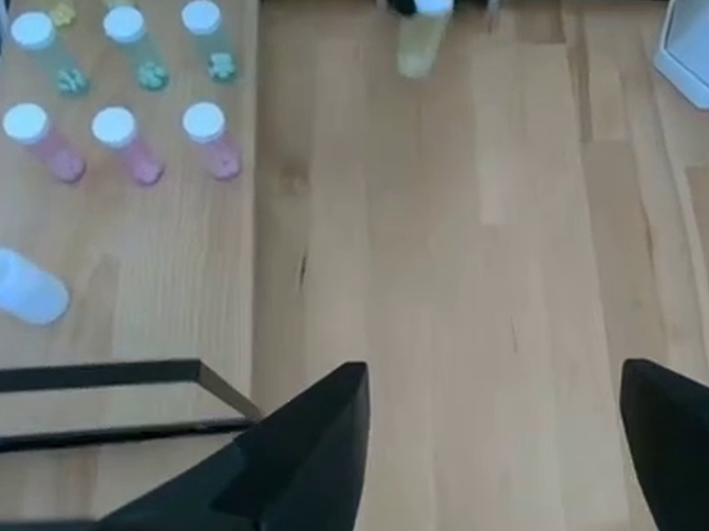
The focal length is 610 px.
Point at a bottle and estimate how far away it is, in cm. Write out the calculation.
Position in the image: (4, 279)
Endpoints: (3, 309), (30, 262)
Size in pixels = √((30 − 3)² + (309 − 262)²) = 54 px
True size ≈ 3.3 cm
Depth = focal length × true size ÷ size in pixels = 610 × 3.3 ÷ 54 = 37.3 cm
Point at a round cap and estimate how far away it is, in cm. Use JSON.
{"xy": [113, 128], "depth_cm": 38.8}
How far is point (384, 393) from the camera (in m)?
0.453
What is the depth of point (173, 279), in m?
0.422
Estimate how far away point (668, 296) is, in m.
0.499
